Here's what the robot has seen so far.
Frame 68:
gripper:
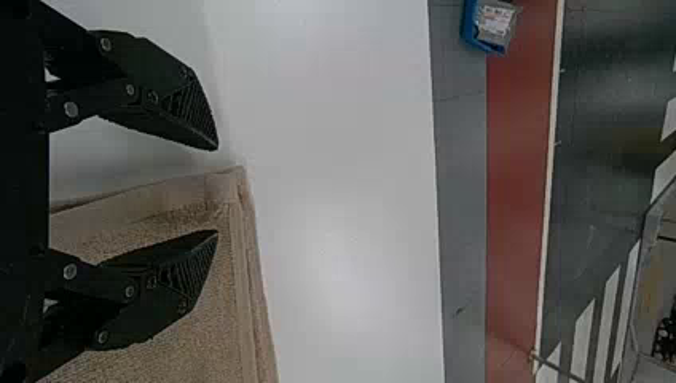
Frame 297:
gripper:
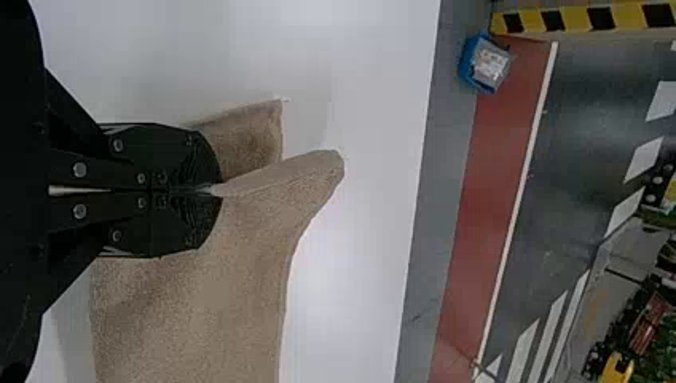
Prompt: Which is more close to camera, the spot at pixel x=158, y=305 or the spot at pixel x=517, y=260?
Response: spot at pixel x=158, y=305

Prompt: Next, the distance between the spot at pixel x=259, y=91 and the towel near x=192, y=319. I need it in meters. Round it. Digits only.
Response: 0.2

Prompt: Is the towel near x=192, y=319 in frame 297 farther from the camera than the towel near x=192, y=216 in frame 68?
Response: Yep.

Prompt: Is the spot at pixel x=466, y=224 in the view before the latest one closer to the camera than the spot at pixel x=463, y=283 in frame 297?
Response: Yep.

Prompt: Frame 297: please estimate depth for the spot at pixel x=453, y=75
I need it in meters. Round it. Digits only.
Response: 1.8

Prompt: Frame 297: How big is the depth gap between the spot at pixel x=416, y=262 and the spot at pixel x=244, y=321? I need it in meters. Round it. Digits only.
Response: 1.7

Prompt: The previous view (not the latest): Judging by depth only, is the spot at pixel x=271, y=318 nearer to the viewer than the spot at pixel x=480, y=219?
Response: Yep.

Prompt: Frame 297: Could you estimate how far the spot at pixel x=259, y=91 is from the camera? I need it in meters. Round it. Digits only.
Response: 0.3

